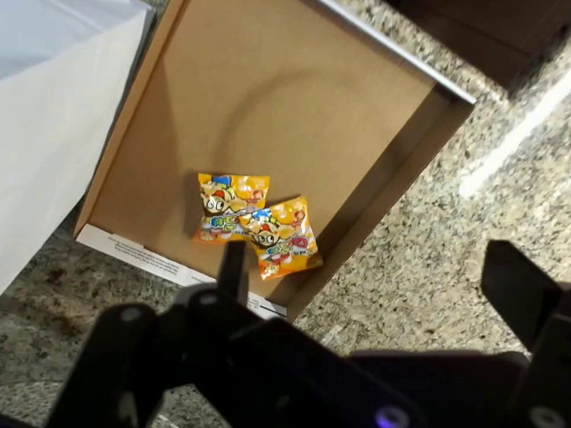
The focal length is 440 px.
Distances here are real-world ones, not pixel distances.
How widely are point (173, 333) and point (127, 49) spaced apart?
38.5 cm

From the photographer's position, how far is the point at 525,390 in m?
0.07

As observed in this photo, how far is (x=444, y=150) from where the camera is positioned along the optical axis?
21.11 inches

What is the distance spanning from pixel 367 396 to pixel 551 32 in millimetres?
595

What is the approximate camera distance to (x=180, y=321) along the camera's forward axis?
4.45 inches

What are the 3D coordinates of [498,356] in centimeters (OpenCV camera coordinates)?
(4.6, 3.1, 9.5)

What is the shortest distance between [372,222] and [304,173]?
10.9 centimetres

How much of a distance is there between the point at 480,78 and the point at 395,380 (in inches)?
19.56

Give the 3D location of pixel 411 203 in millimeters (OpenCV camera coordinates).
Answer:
(165, -14, 573)

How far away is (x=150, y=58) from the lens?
0.47 metres

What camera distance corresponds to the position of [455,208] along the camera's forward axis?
57.9cm

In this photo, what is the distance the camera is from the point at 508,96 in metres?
0.51

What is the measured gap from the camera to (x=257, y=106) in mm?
505

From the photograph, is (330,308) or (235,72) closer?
(235,72)

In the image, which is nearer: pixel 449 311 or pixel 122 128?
pixel 122 128

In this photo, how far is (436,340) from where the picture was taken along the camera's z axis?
0.71 m

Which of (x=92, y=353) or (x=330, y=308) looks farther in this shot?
(x=330, y=308)
